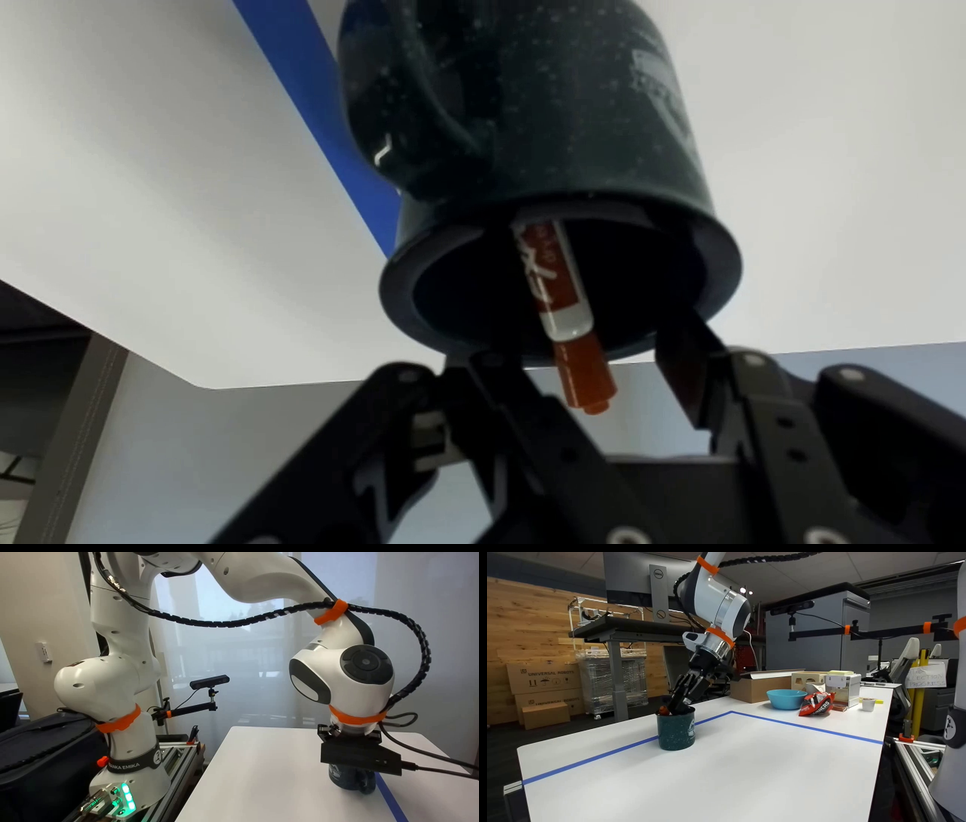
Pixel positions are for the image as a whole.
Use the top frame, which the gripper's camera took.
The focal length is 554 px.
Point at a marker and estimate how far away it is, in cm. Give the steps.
Position in the image: (554, 279)
Opposite edges: (542, 325), (589, 309)
Apparent size = √((589 − 542)² + (325 − 309)²) = 50 px
True size ≈ 1.6 cm
Distance = focal length × true size ÷ apparent size = 554 × 1.6 ÷ 50 = 17.7 cm
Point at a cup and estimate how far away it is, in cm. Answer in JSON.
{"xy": [544, 113], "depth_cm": 13.8}
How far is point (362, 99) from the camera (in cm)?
12.5
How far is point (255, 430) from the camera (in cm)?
120.7
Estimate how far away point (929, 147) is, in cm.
23.5
